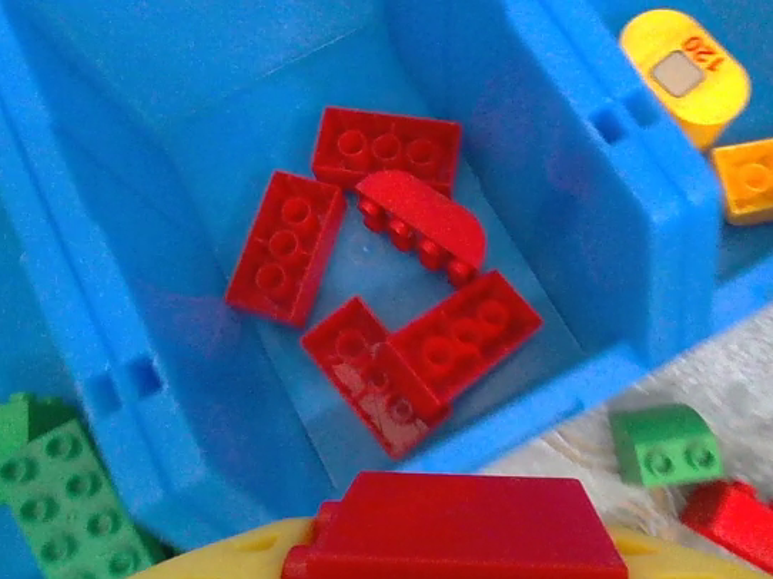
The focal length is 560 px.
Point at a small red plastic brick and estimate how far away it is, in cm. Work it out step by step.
Location: (285, 253)
Endpoints: (263, 316), (313, 181)
Span in pixels = sqrt((313 - 263)^2 + (316 - 181)^2) = 144 px
True span: about 6.4 cm
Depth = focal length * true span / span in pixels = 560 * 6.4 / 144 = 24.9 cm
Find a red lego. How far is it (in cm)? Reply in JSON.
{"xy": [432, 578], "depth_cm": 6.3}
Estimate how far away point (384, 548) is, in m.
0.065
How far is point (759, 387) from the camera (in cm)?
25.0
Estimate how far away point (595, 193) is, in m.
0.168
